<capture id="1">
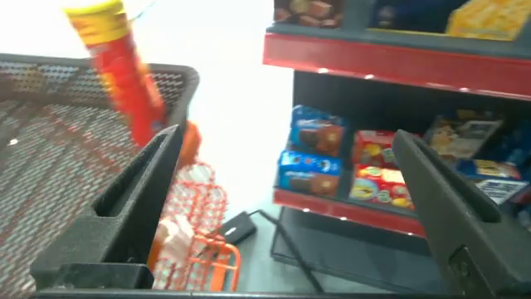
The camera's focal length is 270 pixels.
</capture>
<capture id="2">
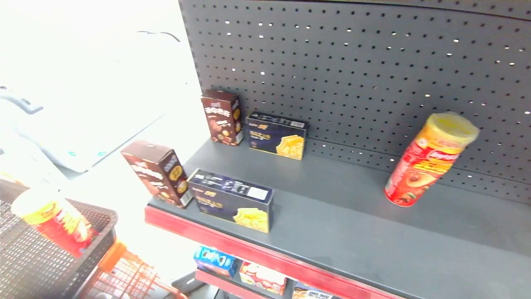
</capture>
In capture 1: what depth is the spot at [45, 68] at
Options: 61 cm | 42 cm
42 cm

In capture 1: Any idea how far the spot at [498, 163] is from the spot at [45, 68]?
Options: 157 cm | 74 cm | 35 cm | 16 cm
74 cm

